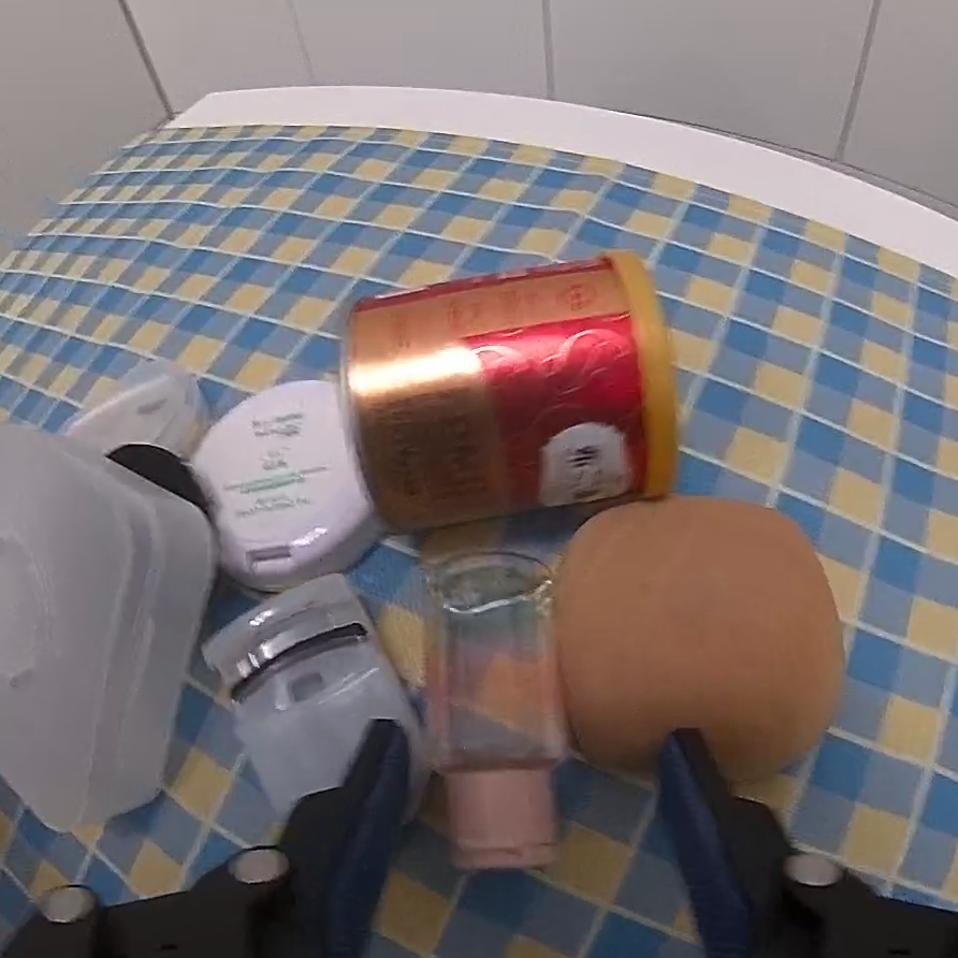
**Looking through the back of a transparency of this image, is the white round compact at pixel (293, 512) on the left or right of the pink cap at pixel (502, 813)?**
right

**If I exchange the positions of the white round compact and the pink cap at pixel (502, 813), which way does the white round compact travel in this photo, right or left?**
right

